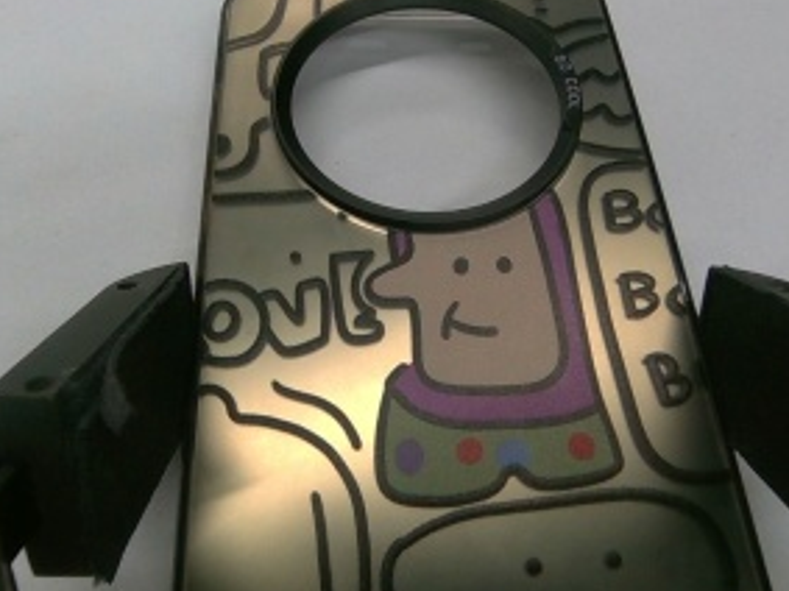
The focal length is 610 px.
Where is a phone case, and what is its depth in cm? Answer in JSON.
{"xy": [461, 466], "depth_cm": 7.7}
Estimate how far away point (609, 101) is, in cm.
10.1
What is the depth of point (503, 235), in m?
0.09
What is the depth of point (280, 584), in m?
0.07
